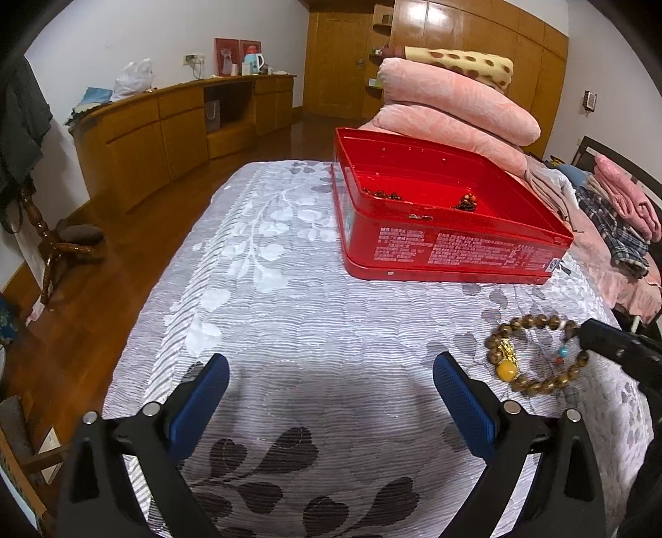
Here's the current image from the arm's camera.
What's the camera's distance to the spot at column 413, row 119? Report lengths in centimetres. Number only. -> 73.2
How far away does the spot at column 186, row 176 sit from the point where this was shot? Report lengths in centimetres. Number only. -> 136.4
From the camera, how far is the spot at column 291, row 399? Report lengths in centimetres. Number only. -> 12.4
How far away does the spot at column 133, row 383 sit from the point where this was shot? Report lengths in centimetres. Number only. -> 11.1
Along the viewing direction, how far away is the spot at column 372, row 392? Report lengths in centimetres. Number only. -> 13.0
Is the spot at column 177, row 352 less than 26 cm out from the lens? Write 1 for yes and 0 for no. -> 1
